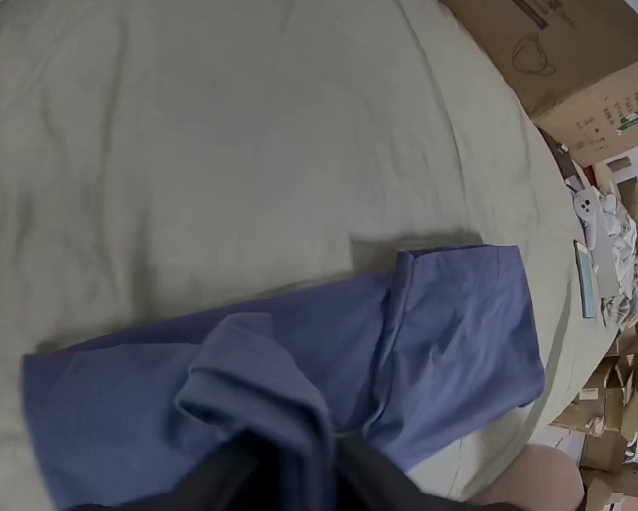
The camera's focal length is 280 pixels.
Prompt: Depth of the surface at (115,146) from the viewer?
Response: 160 mm

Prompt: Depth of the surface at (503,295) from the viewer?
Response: 216 mm

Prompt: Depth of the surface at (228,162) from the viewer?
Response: 187 mm

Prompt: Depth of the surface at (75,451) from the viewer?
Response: 86 mm

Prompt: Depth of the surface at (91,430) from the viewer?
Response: 96 mm

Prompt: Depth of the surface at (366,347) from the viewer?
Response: 172 mm

